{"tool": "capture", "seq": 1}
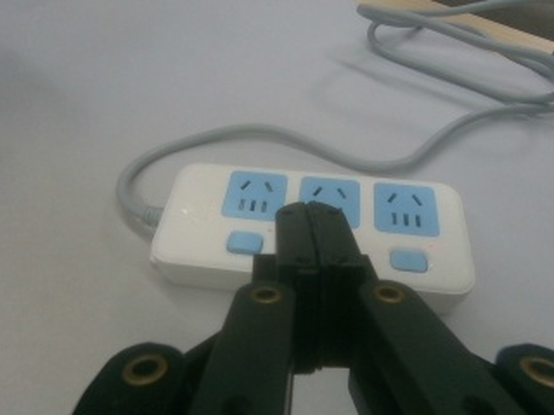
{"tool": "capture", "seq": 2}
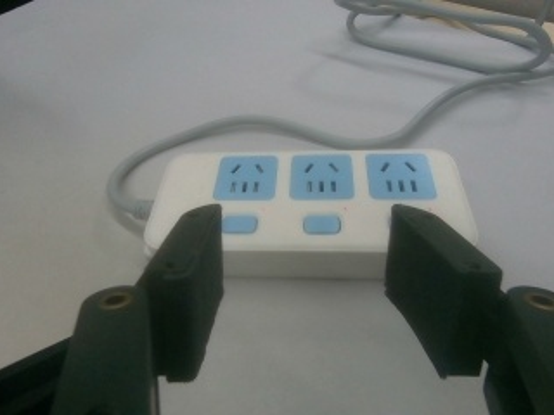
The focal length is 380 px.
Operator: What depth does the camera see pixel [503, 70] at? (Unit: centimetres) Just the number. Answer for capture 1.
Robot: 33.3
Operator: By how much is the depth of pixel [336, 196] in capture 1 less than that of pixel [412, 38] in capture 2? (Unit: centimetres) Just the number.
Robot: 13.5
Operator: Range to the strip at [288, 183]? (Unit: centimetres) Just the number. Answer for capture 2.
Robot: 20.8
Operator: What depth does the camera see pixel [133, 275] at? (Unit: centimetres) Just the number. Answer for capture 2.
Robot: 21.3
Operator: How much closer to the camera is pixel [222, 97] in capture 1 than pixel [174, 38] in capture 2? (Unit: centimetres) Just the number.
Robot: 7.2
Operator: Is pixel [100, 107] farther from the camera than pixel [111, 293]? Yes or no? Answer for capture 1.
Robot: yes
